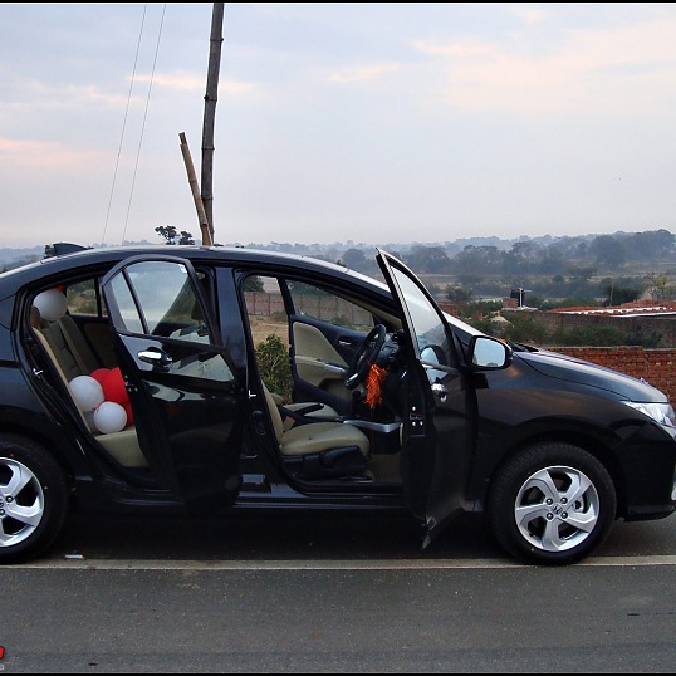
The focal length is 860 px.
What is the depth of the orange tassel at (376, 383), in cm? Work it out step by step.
Endpoints: (378, 366), (370, 409)
True size ≈ 26.3 cm
Size in the image = √((378 - 370)² + (409 - 366)²) = 44 px
Distance = focal length · true size / size in the image = 860 · 26.3 / 44 = 514.0 cm
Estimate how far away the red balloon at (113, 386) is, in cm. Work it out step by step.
Endpoints: (111, 368), (123, 404)
True size ≈ 22.8 cm
Size in the image = √((123 - 111)² + (404 - 368)²) = 38 px
Distance = focal length · true size / size in the image = 860 · 22.8 / 38 = 516.0 cm
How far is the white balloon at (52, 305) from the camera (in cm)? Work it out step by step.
Endpoints: (32, 305), (67, 305)
True size ≈ 21.0 cm
Size in the image = 67 - 32 = 35 px
Distance = focal length · true size / size in the image = 860 · 21.0 / 35 = 516.0 cm
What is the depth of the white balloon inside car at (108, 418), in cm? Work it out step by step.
Endpoints: (92, 417), (128, 417)
True size ≈ 20.5 cm
Size in the image = 128 - 92 = 36 px
Distance = focal length · true size / size in the image = 860 · 20.5 / 36 = 489.7 cm
